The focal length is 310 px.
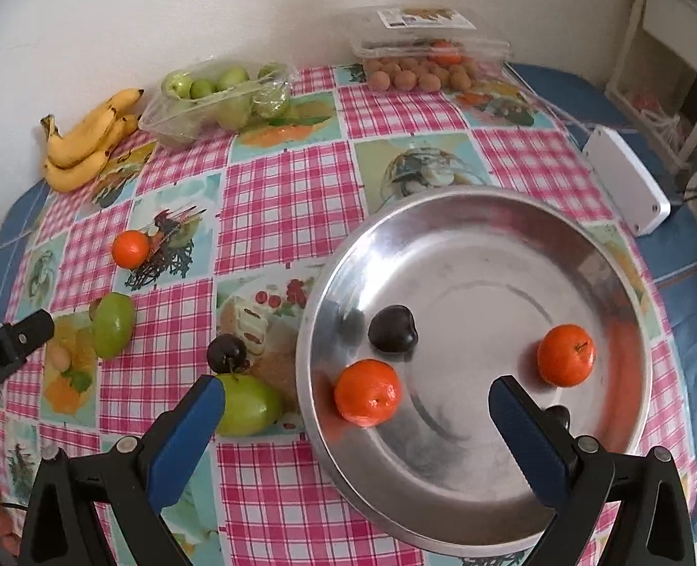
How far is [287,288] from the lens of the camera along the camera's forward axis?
21.8 centimetres

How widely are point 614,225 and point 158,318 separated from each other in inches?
16.33

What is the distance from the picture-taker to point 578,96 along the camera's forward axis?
0.32 metres

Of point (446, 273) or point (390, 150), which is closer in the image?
point (446, 273)

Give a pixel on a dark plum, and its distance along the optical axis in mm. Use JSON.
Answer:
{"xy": [392, 328], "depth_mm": 176}

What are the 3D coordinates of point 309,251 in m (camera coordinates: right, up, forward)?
(-0.029, 0.024, 0.230)

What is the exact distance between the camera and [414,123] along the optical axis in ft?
0.92

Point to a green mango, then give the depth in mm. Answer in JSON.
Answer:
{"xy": [249, 405], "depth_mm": 157}

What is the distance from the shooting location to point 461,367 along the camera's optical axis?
182 millimetres

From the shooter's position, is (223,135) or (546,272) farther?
(223,135)

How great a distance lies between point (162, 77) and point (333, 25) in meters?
0.26

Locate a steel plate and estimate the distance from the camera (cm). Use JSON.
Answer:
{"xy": [560, 253], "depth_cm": 19.4}

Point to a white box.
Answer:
[628,186]

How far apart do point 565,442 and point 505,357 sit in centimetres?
12.9

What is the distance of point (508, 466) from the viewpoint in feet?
0.49

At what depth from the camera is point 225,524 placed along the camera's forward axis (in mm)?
147

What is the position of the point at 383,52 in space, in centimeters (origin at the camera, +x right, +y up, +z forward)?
(3.4, 23.1, 25.0)

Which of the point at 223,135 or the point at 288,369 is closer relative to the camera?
the point at 288,369

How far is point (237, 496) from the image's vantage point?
15.6 cm

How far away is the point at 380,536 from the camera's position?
13.9cm

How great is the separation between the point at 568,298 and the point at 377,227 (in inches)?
5.91
